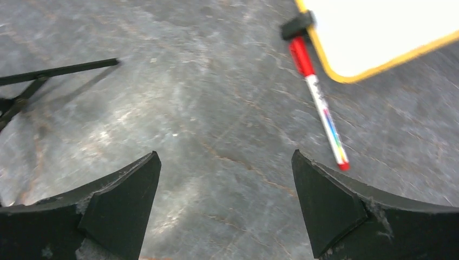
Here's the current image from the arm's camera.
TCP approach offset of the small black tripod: 8.0 cm.
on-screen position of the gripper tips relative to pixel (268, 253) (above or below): Above.
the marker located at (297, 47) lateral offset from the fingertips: Right 7.1 cm.
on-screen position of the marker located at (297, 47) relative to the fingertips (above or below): Above.
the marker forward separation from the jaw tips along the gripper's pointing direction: 13.2 cm.
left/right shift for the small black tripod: Left 20.9 cm.
